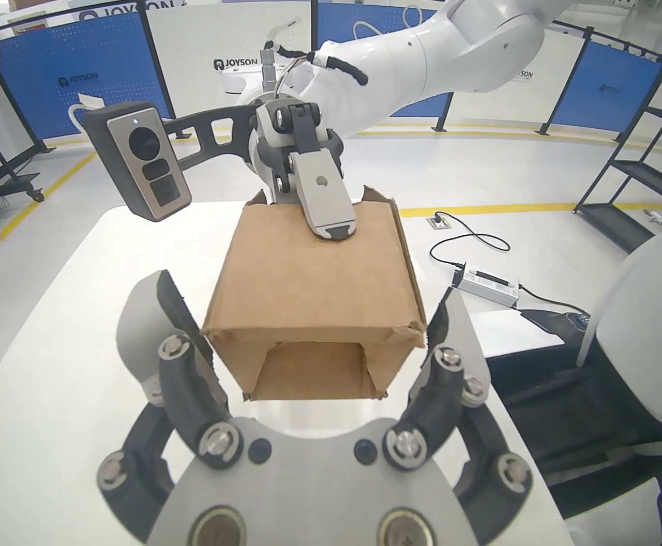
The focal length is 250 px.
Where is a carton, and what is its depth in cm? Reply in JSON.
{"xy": [309, 317], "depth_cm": 9.2}
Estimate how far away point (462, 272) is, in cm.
117.2
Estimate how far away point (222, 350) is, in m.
0.10
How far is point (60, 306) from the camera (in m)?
0.33
